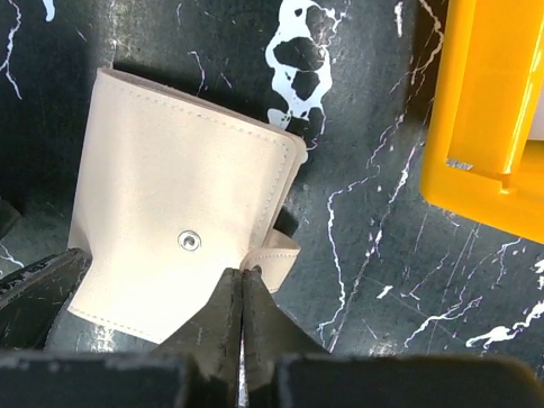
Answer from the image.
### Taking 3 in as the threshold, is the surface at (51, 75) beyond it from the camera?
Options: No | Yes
Yes

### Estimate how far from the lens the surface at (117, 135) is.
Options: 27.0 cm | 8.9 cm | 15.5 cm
15.5 cm

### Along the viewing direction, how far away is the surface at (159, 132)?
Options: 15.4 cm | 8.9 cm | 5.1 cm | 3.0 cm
15.4 cm

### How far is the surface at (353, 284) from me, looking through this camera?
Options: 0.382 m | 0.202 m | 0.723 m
0.202 m

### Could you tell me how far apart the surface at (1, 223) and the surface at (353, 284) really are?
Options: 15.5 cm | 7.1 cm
15.5 cm

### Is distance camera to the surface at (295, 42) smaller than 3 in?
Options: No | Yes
No

